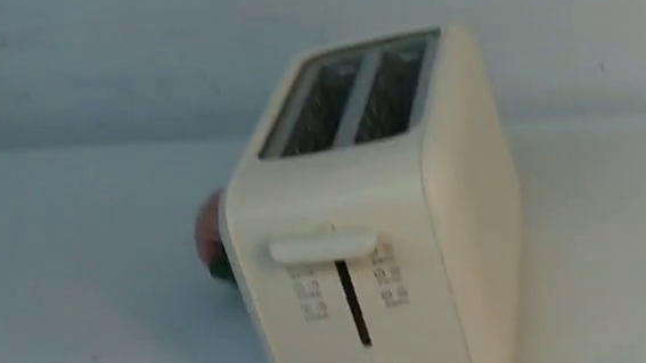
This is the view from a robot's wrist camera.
* **the surface at x=497, y=140 depth value:** 65.3 cm
* **the surface at x=254, y=282 depth value:** 54.0 cm
* **the surface at x=17, y=332 depth value:** 85.3 cm
* **the surface at x=518, y=224 depth value:** 66.9 cm
* **the surface at x=309, y=91 depth value:** 63.6 cm
